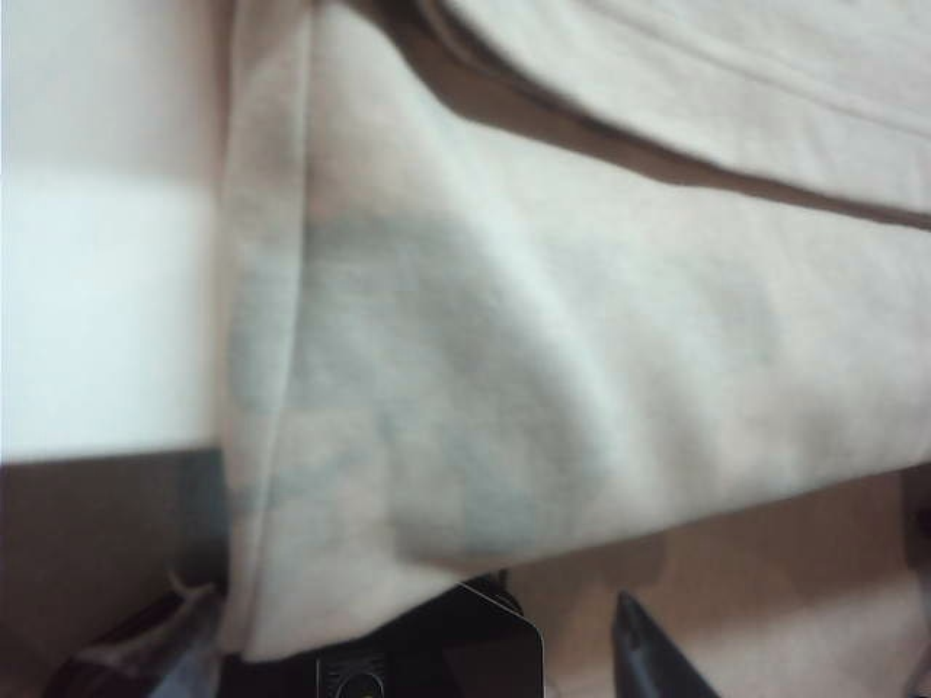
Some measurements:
Q1. Sideways, where's the shirt at (x=437, y=364) compared to the fingertips?
A1. Right 0.003 meters

Q2. how far away is the shirt at (x=437, y=364) from the camera in this shot
A2. 0.100 meters

Q3. In the wrist-mounted camera's picture, how far above or below the tool's aim does the shirt at (x=437, y=364) appear?
A3. Up 0.029 meters

